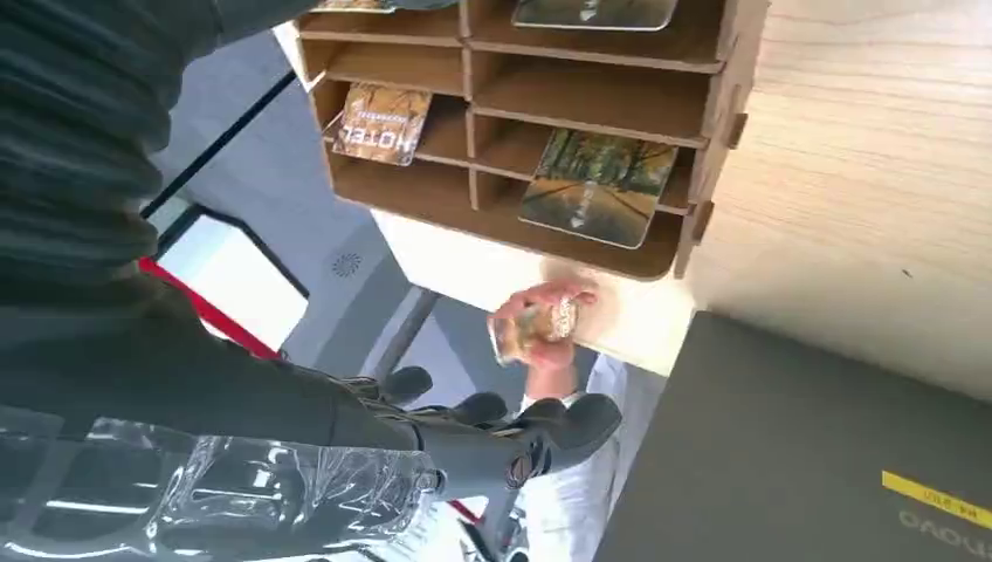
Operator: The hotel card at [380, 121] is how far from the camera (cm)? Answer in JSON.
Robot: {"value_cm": 24.7}
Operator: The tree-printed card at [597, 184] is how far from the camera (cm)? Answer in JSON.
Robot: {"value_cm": 19.9}
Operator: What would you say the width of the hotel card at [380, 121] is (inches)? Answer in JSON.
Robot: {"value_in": 1.4}
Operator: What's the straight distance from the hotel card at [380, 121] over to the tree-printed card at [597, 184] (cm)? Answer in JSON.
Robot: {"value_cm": 11.5}
